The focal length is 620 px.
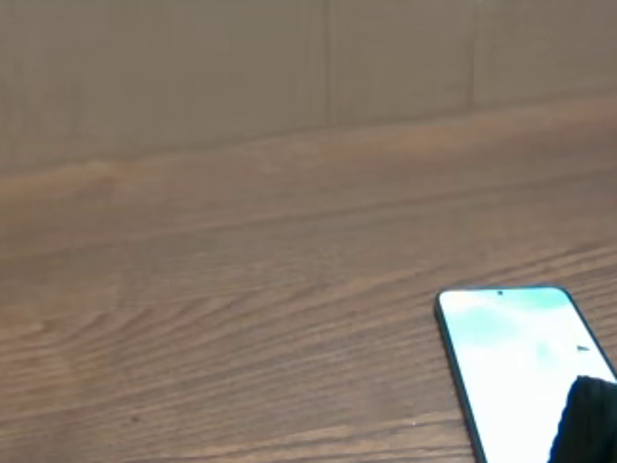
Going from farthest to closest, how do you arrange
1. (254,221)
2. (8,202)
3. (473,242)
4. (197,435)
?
(8,202) → (254,221) → (473,242) → (197,435)

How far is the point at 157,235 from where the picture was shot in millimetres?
475

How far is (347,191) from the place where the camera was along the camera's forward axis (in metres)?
0.521

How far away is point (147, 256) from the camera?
0.449 metres

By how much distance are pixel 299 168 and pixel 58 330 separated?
10.53 inches

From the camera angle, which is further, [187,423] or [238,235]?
[238,235]

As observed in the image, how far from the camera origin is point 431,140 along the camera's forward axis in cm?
60.3

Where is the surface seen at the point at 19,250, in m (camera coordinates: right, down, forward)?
(-0.227, 0.015, 0.464)

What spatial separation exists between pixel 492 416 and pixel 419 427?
3.4 cm

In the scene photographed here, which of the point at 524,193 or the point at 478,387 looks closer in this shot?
the point at 478,387

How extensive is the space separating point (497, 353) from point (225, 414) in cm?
14.9

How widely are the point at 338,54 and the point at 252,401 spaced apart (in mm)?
389

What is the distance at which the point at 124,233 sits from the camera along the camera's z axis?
0.477 metres

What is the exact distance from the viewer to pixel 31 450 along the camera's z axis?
30.1 cm

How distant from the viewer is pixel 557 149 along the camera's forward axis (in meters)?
0.569

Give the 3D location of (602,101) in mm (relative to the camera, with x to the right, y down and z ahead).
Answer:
(293, -131, 659)

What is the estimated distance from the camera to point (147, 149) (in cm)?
61.3

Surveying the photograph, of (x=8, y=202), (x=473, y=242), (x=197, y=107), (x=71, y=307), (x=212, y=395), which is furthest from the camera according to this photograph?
(x=197, y=107)

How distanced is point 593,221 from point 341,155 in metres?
0.217

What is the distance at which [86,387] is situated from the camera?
0.336 m

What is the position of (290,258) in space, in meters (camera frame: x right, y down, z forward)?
(-0.014, 0.019, 0.440)

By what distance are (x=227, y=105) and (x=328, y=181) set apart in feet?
0.476

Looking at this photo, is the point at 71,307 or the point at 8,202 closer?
the point at 71,307
